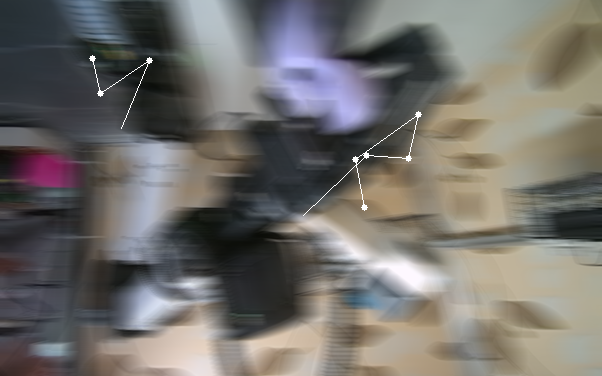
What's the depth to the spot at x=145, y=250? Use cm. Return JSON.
{"estimate_cm": 38.0}

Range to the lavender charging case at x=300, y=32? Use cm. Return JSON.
{"estimate_cm": 7.3}

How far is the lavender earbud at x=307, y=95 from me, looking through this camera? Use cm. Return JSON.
{"estimate_cm": 8.0}

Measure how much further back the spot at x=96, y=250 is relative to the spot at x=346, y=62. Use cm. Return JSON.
{"estimate_cm": 50.9}

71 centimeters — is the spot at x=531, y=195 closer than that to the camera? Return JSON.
{"estimate": true}

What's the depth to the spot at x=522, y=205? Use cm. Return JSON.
{"estimate_cm": 45.5}

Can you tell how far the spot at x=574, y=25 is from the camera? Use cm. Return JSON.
{"estimate_cm": 48.9}

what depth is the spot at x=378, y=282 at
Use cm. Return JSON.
{"estimate_cm": 15.1}

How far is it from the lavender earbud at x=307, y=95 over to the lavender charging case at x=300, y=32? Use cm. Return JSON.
{"estimate_cm": 1.7}

